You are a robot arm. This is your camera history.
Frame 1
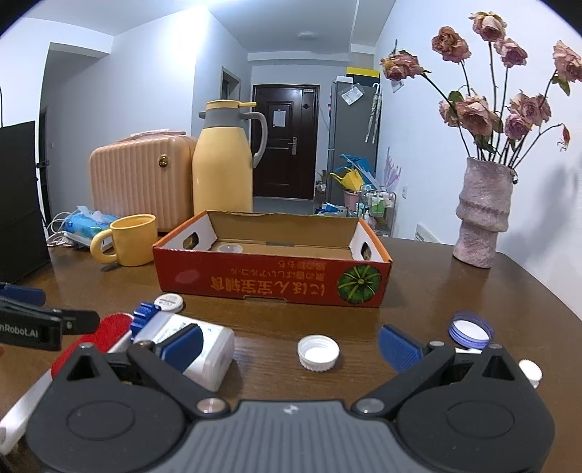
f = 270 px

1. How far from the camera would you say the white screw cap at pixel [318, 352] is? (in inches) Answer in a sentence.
The range from the camera to the white screw cap at pixel [318, 352] is 10.2 inches.
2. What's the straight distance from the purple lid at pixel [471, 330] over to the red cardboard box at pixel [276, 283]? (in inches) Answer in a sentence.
The direct distance between the purple lid at pixel [471, 330] and the red cardboard box at pixel [276, 283] works out to 10.8 inches.
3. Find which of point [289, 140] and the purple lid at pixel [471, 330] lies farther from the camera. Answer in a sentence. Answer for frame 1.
From the camera's viewpoint, the farther of point [289, 140] and the purple lid at pixel [471, 330] is point [289, 140].
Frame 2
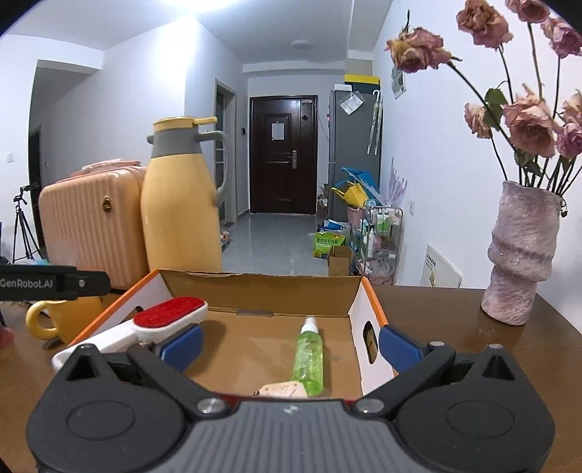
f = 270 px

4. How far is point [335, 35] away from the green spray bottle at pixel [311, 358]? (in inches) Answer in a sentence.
The actual distance between point [335, 35] and the green spray bottle at pixel [311, 358] is close to 149.2 inches.
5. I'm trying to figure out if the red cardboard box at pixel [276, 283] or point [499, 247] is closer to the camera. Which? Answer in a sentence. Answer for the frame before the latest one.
Depth-wise, of the red cardboard box at pixel [276, 283] and point [499, 247], the nearer is the red cardboard box at pixel [276, 283].
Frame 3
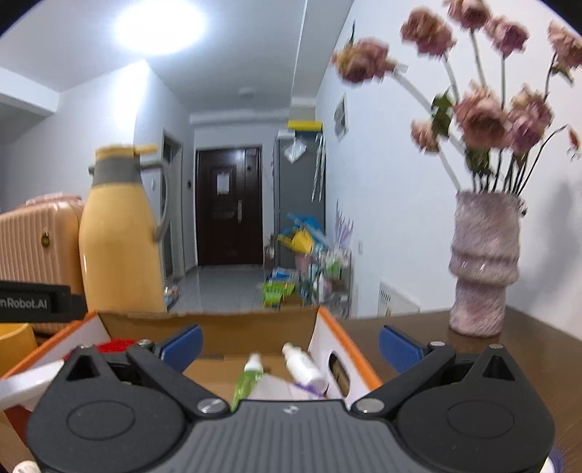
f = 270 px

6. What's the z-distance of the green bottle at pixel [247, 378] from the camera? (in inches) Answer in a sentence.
Measured from the camera, the green bottle at pixel [247, 378] is 10.0 inches away.
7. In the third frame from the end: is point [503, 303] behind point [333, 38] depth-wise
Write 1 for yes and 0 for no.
0
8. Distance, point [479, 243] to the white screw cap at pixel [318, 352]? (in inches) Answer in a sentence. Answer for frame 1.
Point [479, 243] and the white screw cap at pixel [318, 352] sit about 19.0 inches from each other.
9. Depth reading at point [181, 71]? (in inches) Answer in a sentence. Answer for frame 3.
The depth at point [181, 71] is 97.6 inches.
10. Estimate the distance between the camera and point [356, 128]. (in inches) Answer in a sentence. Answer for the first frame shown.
Point [356, 128] lies at roughly 107.3 inches from the camera.
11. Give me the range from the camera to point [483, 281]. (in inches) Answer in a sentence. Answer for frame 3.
The depth of point [483, 281] is 13.7 inches.
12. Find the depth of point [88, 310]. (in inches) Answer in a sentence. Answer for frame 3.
The distance between the camera and point [88, 310] comes out to 13.4 inches.
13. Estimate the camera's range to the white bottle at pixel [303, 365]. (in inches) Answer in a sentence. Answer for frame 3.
The white bottle at pixel [303, 365] lies at roughly 11.4 inches from the camera.
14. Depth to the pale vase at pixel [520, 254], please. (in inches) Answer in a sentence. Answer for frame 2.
The pale vase at pixel [520, 254] sits 12.5 inches from the camera.
